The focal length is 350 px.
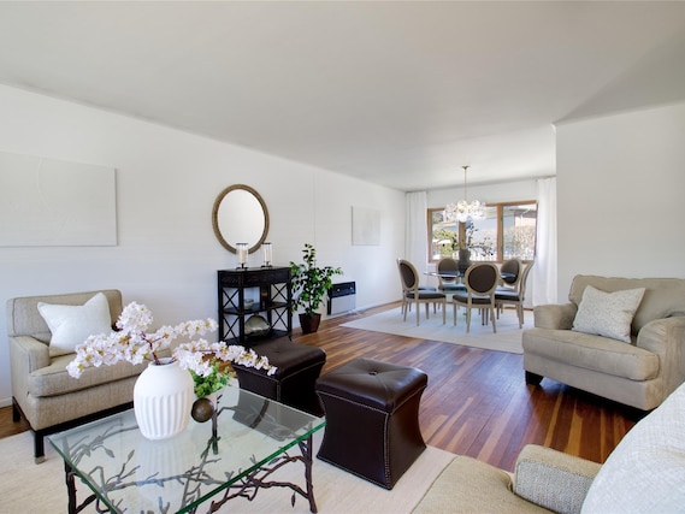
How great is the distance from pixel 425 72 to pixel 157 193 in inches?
107

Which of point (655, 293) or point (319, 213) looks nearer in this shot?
point (655, 293)

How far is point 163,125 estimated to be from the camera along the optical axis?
11.6 feet

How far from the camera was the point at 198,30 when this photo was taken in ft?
6.67

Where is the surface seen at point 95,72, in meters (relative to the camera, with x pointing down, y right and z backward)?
(-1.32, -1.78, -2.45)

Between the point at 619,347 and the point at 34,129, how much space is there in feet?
15.2

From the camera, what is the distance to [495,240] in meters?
7.33

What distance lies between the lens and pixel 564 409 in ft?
8.58

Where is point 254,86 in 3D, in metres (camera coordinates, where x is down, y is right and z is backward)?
(-1.34, -0.70, -2.74)

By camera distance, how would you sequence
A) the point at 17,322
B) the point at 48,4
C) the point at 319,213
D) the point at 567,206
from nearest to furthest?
1. the point at 48,4
2. the point at 17,322
3. the point at 567,206
4. the point at 319,213

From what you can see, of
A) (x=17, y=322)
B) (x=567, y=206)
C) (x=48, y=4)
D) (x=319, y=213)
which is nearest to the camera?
(x=48, y=4)

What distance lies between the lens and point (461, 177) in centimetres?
655

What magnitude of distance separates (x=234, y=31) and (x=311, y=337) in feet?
11.7

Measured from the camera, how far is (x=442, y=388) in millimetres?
2989

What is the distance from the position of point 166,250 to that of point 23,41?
1.95 metres

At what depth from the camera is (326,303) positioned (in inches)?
228

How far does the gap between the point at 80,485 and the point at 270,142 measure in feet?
11.7

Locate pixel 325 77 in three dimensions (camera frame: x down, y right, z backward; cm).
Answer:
(-134, -13, -262)

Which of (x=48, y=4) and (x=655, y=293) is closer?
(x=48, y=4)

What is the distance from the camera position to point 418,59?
2400mm

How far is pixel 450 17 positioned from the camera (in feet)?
6.44

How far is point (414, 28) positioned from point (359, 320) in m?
4.36

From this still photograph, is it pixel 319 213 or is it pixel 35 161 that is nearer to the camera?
pixel 35 161
